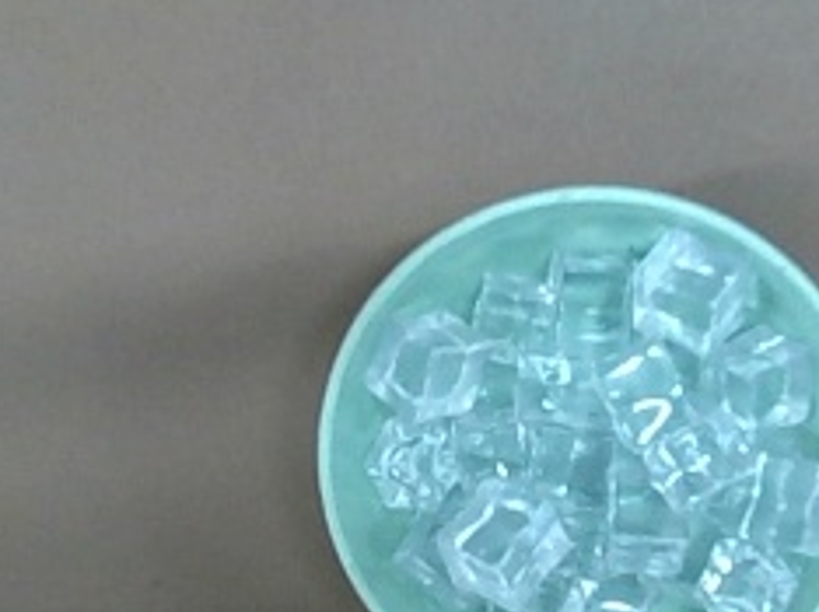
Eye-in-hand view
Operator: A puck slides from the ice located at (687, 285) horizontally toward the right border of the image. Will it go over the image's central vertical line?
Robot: No.
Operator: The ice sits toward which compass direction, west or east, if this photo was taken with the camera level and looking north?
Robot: East.
